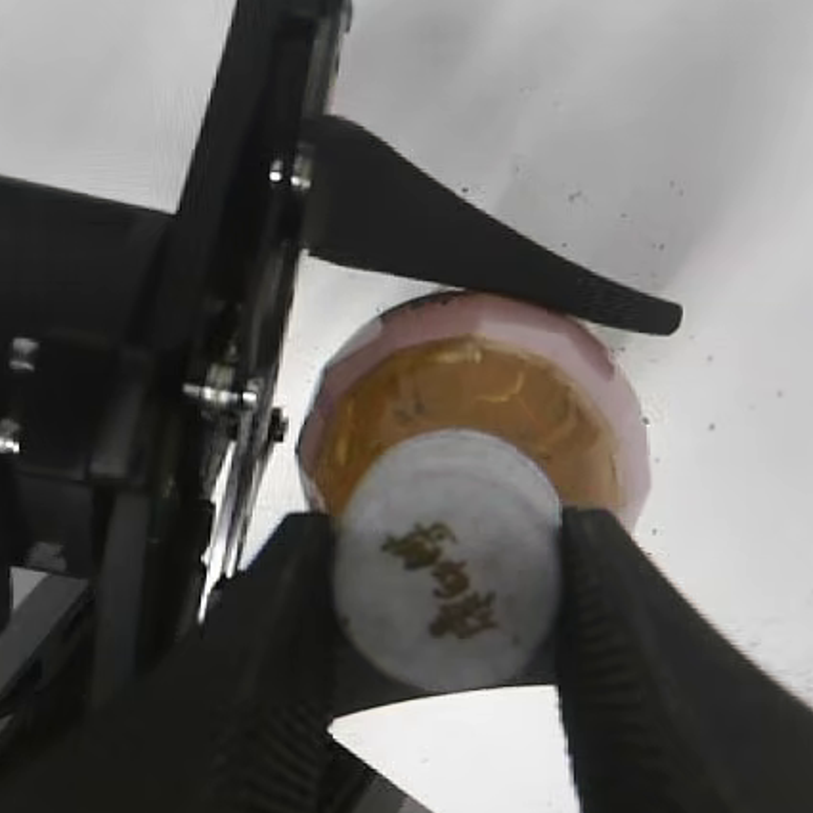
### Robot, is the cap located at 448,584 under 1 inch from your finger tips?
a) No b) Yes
b

